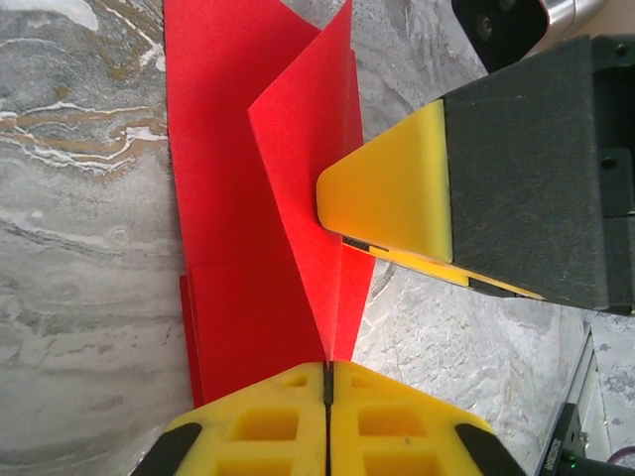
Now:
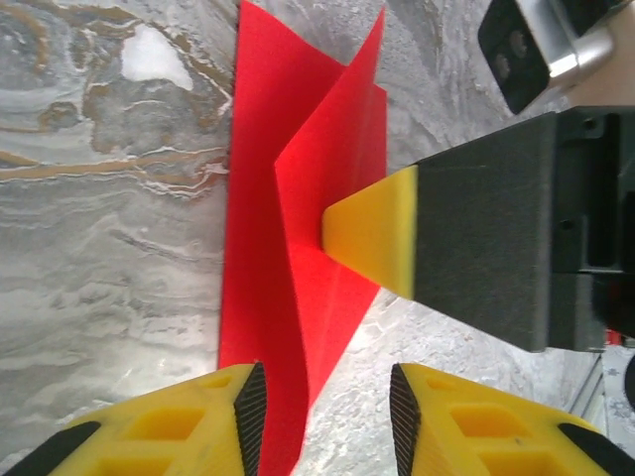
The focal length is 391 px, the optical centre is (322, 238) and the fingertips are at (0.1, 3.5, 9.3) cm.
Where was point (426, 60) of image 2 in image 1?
[394, 20]
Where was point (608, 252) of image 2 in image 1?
out of view
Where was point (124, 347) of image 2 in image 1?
[15, 379]
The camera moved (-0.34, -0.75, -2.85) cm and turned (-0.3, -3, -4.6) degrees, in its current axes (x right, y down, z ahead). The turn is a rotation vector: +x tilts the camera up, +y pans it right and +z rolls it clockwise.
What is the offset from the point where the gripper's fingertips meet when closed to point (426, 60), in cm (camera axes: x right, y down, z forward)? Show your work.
In image 1: (394, 20)
Lens distortion: small
With the camera's turn undone = (394, 20) rotated by (0.3, 3, 4.6) degrees = (433, 22)
Shift in y = 22 - 60 = -38 px
Pixels from centre = 22 - 238 = -216 px
Depth = (focal length * move down - pixels from centre * move ahead) / shift = (391 * (-0.75) - (-216) * (-2.85)) / (-38) = (-293.25 - 615.6) / (-38) = -908.85 / (-38) = 23.9 cm
Right of the camera = (x - centre x) * depth / focal length = (426 - 322) * 23.9 / 391 = 6.4 cm
Down from the camera = (y - centre y) * depth / focal length = (60 - 238) * 23.9 / 391 = -10.9 cm
From the fingertips = (right, down, depth) - fingertips = (6.4, -10.9, 23.9) - (0.1, 3.5, 9.3) = (6.3, -14.4, 14.6) cm
Between the fingers? no
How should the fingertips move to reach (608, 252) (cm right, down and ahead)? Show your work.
In image 1: out of view, so can't triangulate
Estimated depth: about 10.0 cm
Right of the camera = (x - centre x) * depth / focal length = (608 - 322) * 10.0 / 391 = 7.3 cm
Down from the camera = (y - centre y) * depth / focal length = (252 - 238) * 10.0 / 391 = 0.4 cm
From the fingertips = (right, down, depth) - fingertips = (7.3, 0.4, 10.0) - (0.1, 3.5, 9.3) = (7.2, -3.1, 0.7) cm
Between the fingers? no
